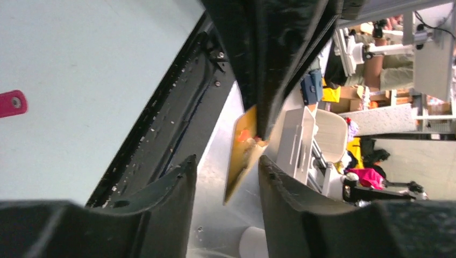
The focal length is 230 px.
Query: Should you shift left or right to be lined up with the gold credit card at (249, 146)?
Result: right
